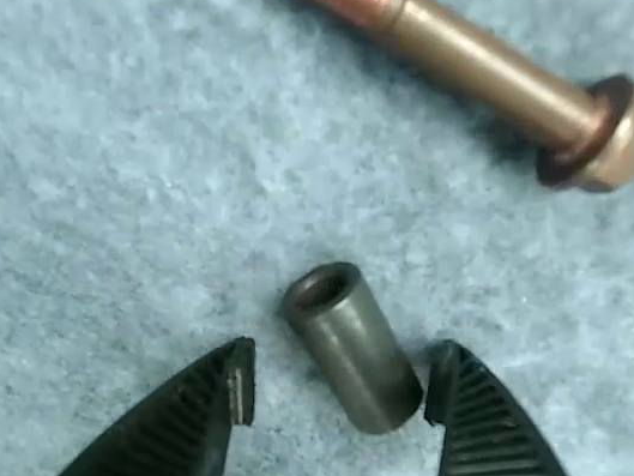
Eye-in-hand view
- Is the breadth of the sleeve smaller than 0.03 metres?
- yes
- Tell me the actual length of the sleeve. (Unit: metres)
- Somewhere around 0.038 metres.
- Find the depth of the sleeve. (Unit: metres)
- That's 0.108 metres.
